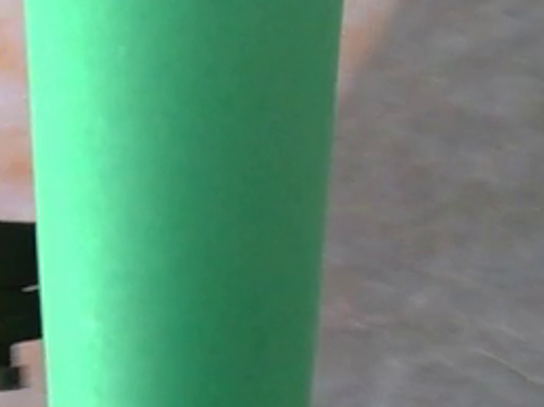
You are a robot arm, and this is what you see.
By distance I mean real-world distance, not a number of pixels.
The distance separating the spot at 267,340 and the spot at 450,263 is roughly 510 millimetres.
The distance separating the spot at 528,95 and the spot at 185,338 is roughly 563 millimetres.
The distance separating the spot at 517,240 and the spot at 540,154 is roughly 61 millimetres.
Of the spot at 267,340 and the spot at 450,263, the one sitting further away is the spot at 450,263.
